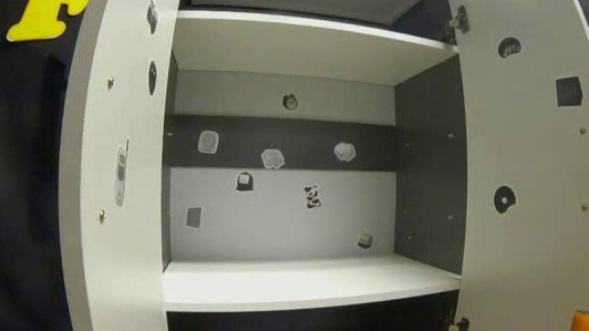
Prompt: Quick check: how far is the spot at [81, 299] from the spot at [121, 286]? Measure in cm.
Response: Best guess: 7.7 centimetres.

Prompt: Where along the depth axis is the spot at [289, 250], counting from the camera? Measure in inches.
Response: I'd estimate 27.7 inches.

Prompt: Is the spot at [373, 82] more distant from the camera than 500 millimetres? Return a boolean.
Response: True

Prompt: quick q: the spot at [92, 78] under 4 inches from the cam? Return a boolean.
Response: False

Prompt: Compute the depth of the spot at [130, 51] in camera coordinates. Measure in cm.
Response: It's roughly 24.9 centimetres from the lens.

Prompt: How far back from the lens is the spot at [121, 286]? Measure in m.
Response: It's 0.240 metres away.

